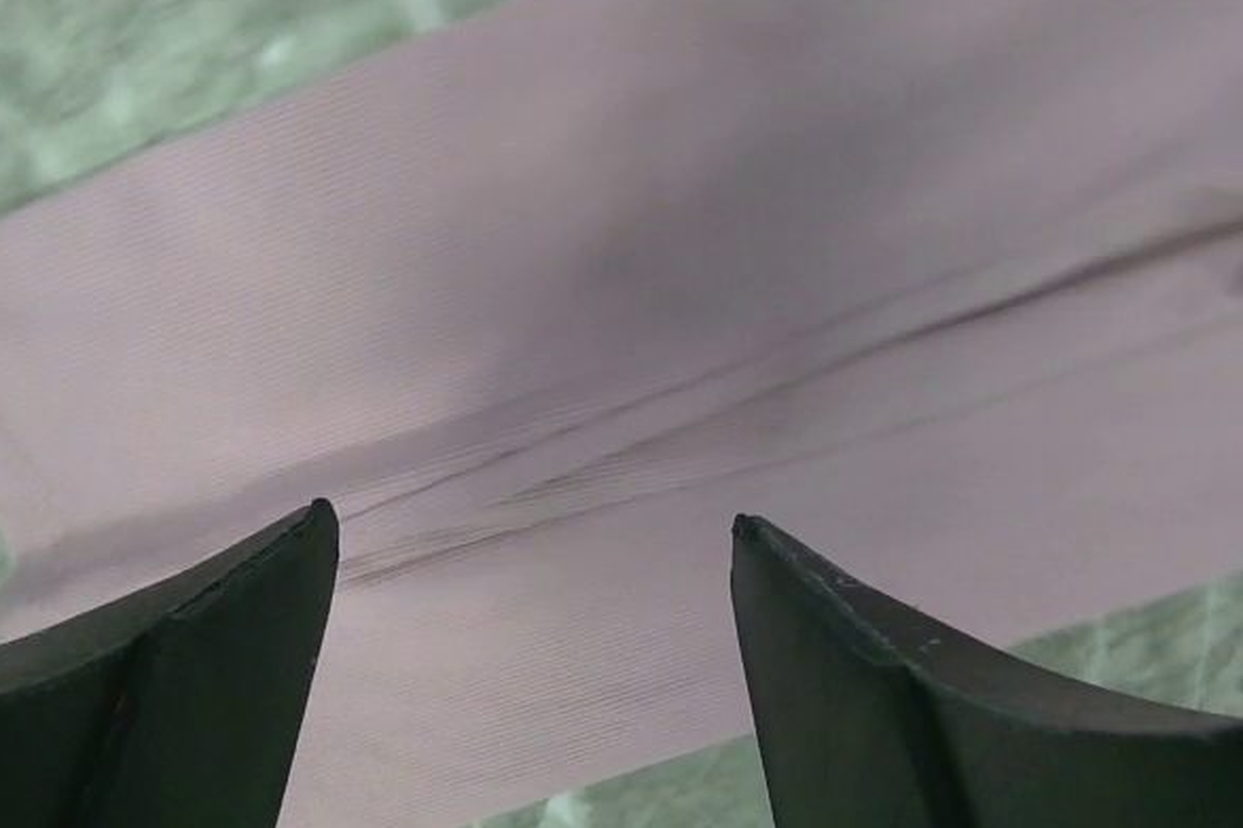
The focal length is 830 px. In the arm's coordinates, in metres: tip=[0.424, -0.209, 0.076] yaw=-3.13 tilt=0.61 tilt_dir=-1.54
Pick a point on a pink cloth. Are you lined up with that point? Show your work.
Pink cloth: at (829, 225)
Spot straight below the gripper: (547, 437)
Gap right in the picture ~ 0.066 m
Gap up in the picture ~ 0.052 m
Picture right, in the arm's axes = (cos(yaw), sin(yaw)) = (cos(-3.13), sin(-3.13)) = (-1.000, -0.012)
Picture up, in the arm's axes = (-sin(yaw), cos(yaw)) = (0.012, -1.000)
Move = gap right * picture right + gap up * picture up = 0.066 * (-1.000, -0.012) + 0.052 * (0.012, -1.000) = (-0.065, -0.053) m
Target = tip + move = (0.424, -0.209) + (-0.065, -0.053) = (0.359, -0.262) m
Length of the move = sqrt((-0.065)**2 + (-0.053)**2) = 0.084 m
Lined up (within 0.02 m)? 0.084 >= 0.02, so no
